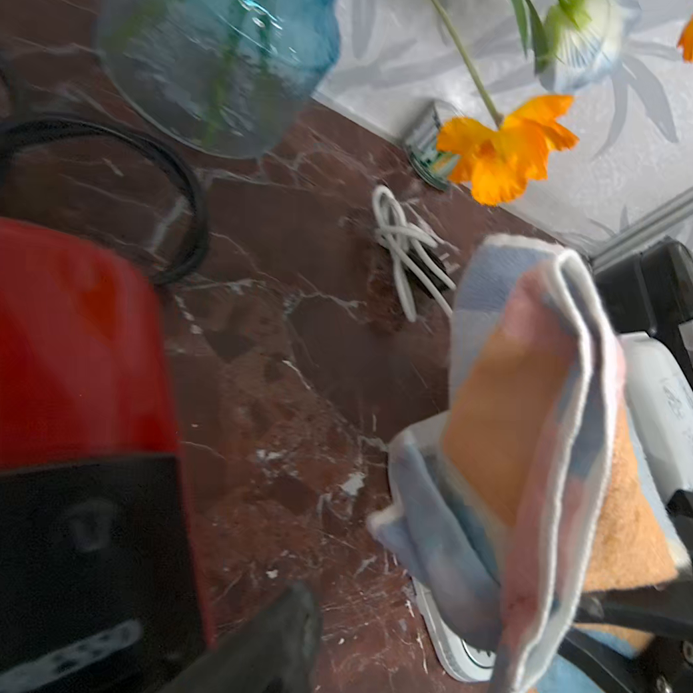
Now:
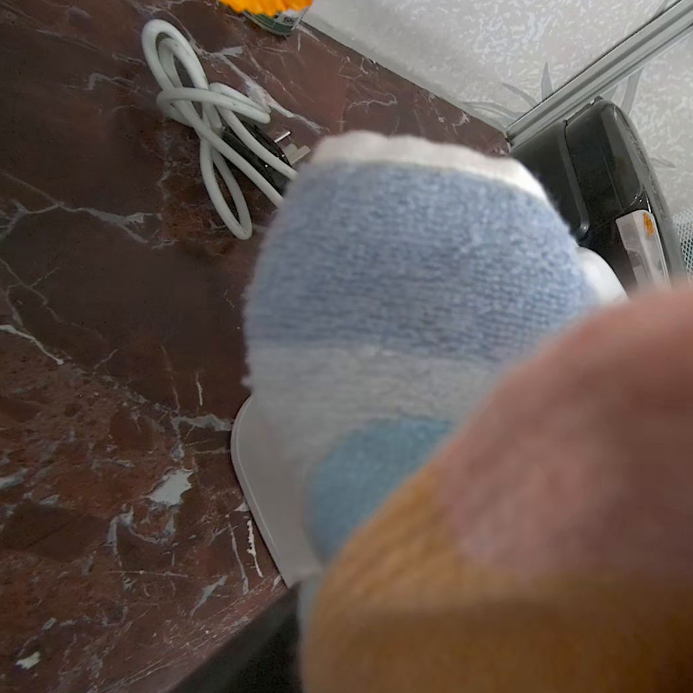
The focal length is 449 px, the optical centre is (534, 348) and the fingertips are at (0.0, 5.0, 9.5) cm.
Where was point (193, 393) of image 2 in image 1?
[370, 421]
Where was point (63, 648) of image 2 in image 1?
[288, 572]
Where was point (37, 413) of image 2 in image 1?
[294, 416]
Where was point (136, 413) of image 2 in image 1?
[340, 428]
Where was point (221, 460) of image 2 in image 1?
[381, 471]
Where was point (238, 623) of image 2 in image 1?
[379, 594]
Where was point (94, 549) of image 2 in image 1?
[310, 512]
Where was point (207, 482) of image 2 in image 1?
[372, 485]
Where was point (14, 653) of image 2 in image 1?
[266, 565]
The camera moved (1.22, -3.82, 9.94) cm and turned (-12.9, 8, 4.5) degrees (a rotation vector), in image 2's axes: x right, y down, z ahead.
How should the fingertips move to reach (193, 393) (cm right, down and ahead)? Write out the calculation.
Match in image 1: (370, 421)
Lens distortion: small
Without the rotation = (370, 421) rotated by (12.9, -8, -4.5) degrees = (300, 336)
Parallax in x = 300 - 193 = 107 px
Pixels from centre = 300 - 534 = -234 px
Depth = (focal length × move right - pixels from centre × move ahead) / parallax = (449 × 1.22 - (-234) × 9.94) / 107 = (547.78 - (-2325.96)) / 107 = 2873.74 / 107 = 26.9 cm
Right of the camera ≈ -20.5 cm
Down from the camera ≈ 2.5 cm
Offset = (right, down, depth) - fingertips = (-20.5, 2.5, 26.9) - (0.0, 5.0, 9.5) = (-20.5, -2.5, 17.4) cm
Would closing now pinch that exact spot? no
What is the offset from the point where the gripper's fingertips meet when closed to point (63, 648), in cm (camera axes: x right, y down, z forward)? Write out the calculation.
Match in image 1: (288, 572)
Lens distortion: small
Without the rotation = (288, 572) rotated by (12.9, -8, -4.5) degrees = (242, 490)
Parallax in x = 242 - 63 = 179 px
Pixels from centre = 242 - 534 = -292 px
Depth = (focal length × move right - pixels from centre × move ahead) / parallax = (449 × 1.22 - (-292) × 9.94) / 179 = (547.78 - (-2902.48)) / 179 = 3450.26 / 179 = 19.3 cm
Right of the camera ≈ -20.3 cm
Down from the camera ≈ 12.1 cm
Offset = (right, down, depth) - fingertips = (-20.3, 12.1, 19.3) - (0.0, 5.0, 9.5) = (-20.3, 7.1, 9.8) cm
Would closing now pinch that exact spot? no
